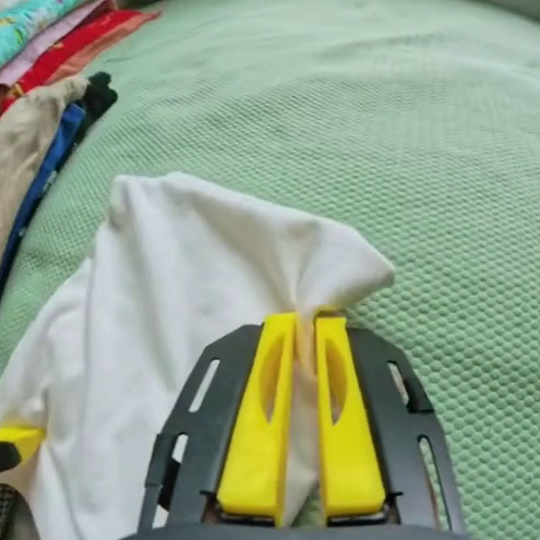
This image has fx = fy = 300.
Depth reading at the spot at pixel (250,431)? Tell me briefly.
Roughly 6.9 cm from the viewpoint.
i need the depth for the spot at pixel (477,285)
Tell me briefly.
15.9 cm or so.
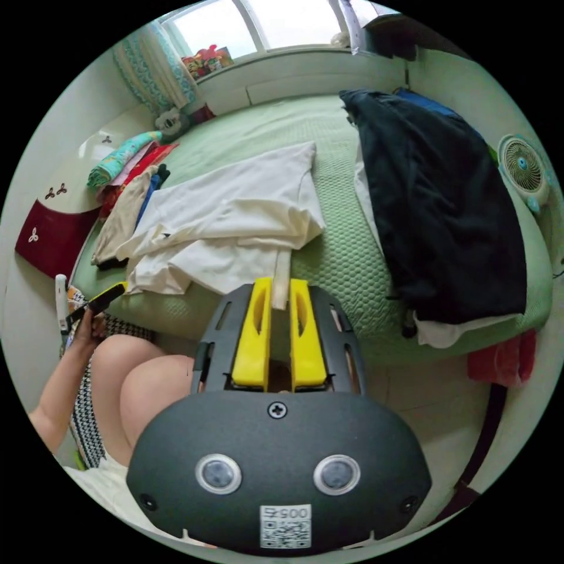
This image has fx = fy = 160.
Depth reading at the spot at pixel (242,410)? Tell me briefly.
Roughly 4.3 cm from the viewpoint.
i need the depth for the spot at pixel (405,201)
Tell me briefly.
10.6 cm or so.
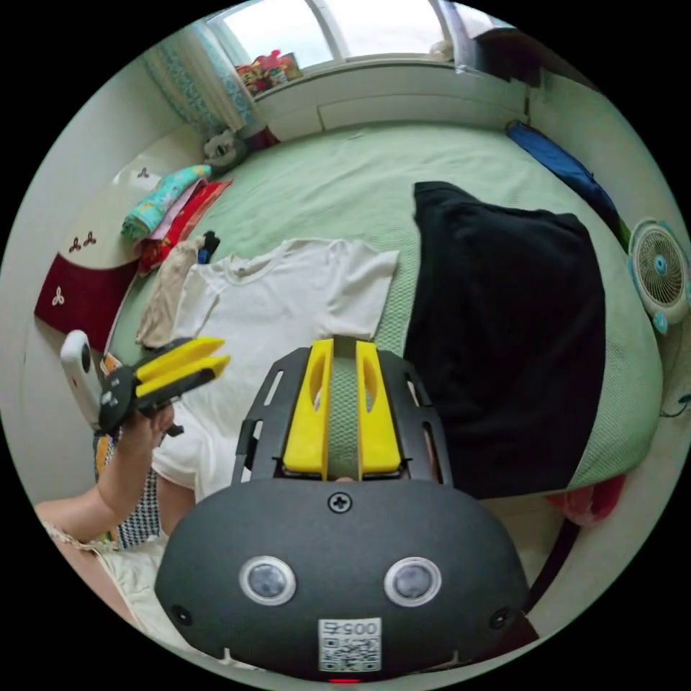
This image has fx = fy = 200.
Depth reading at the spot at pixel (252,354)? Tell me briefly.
Roughly 32.1 cm from the viewpoint.
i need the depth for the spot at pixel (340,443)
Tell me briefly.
23.5 cm or so.
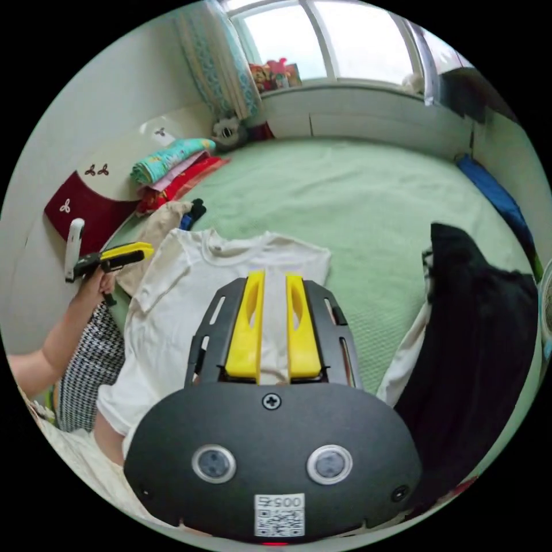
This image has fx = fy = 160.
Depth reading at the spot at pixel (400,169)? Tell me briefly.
Roughly 42.7 cm from the viewpoint.
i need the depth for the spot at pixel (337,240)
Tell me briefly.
28.2 cm or so.
